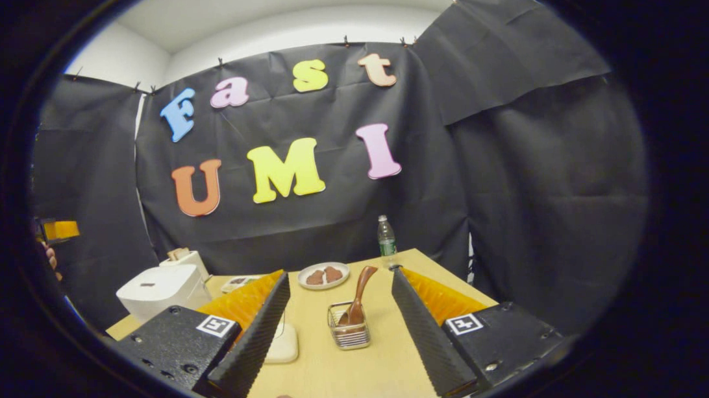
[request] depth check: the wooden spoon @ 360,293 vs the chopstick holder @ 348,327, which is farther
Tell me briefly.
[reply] The wooden spoon is further away.
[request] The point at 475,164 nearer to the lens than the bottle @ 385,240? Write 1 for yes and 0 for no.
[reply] 0
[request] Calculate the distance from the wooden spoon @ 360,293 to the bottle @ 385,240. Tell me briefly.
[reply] roughly 348 mm
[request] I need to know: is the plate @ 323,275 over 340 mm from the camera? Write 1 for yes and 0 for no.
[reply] 1
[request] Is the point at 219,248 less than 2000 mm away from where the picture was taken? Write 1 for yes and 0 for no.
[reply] 1
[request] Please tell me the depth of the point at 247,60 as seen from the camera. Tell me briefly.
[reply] It's about 826 mm away.
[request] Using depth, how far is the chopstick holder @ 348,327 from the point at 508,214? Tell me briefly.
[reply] Estimated: 835 mm.
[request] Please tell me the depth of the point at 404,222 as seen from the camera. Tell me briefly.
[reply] The camera is 1018 mm from the point at 404,222.
